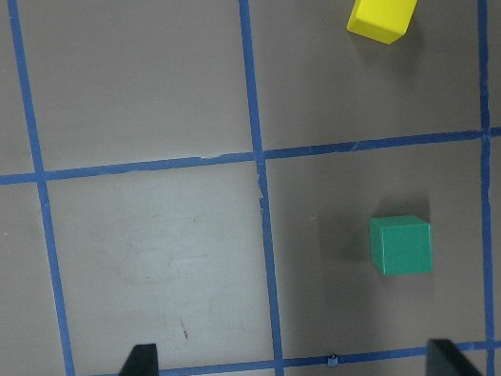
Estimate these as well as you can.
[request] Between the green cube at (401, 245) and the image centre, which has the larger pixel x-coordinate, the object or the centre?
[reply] the object
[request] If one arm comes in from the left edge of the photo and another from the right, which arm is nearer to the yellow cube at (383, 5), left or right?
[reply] right
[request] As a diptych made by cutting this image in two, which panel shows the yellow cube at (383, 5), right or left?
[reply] right
